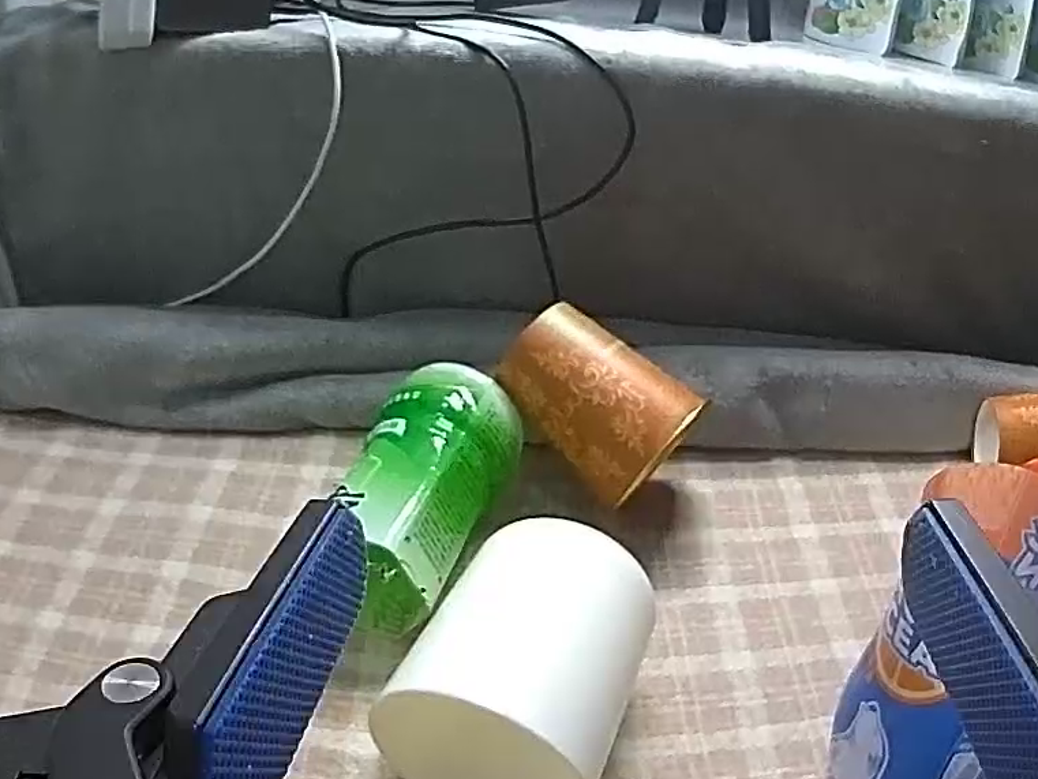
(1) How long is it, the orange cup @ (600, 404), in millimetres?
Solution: 86 mm.
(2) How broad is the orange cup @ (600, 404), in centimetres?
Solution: 5.7 cm.
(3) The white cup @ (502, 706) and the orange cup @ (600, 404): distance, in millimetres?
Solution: 169 mm.
